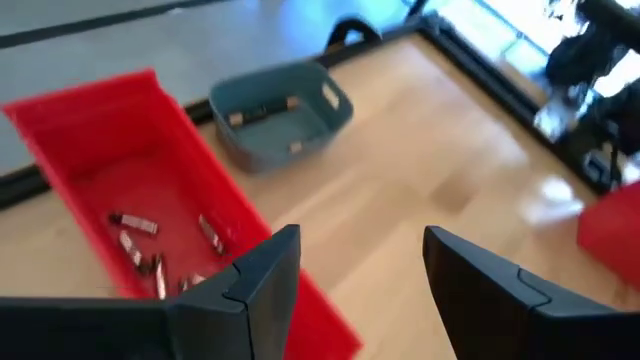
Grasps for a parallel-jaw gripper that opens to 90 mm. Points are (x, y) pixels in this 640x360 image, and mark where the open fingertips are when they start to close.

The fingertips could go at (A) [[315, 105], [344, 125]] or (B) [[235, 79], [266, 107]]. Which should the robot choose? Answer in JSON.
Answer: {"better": "B", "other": "too_narrow"}

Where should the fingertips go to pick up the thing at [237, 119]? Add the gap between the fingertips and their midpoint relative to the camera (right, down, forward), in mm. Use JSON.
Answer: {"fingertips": [[309, 132], [333, 163]], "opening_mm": 51, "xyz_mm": [-2, -44, 399]}

